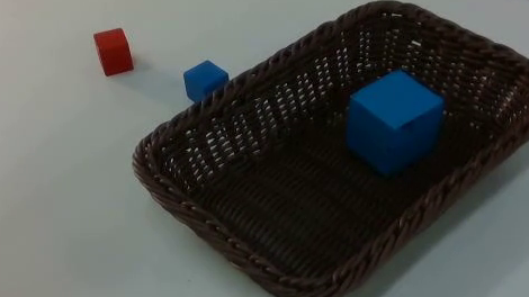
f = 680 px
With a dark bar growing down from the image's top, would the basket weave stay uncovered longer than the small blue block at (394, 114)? Yes.
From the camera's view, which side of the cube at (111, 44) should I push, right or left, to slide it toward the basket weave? Left.
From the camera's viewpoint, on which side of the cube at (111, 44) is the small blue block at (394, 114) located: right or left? Right.
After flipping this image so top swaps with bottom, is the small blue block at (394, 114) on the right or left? Right.
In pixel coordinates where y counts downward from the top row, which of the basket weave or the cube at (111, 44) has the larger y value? The basket weave.
